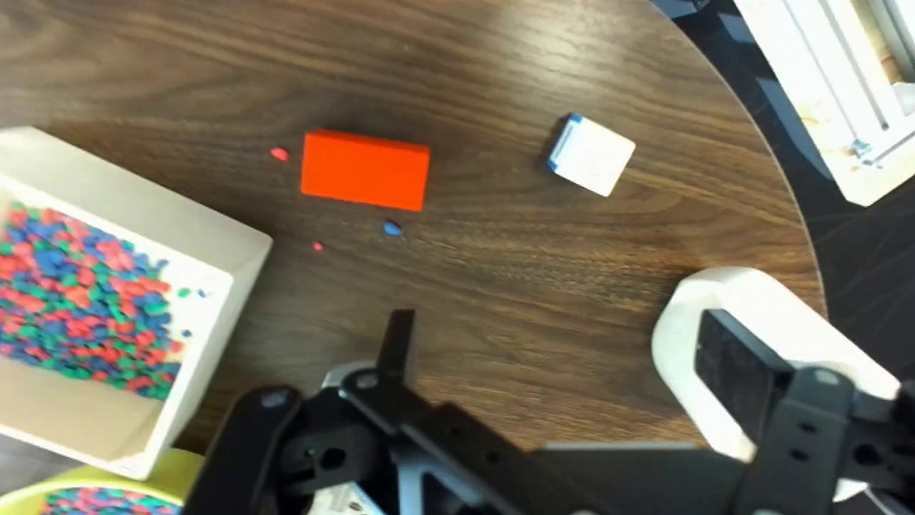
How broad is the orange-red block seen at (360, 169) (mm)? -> 33
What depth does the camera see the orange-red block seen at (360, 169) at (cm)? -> 26
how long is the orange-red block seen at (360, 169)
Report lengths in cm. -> 6
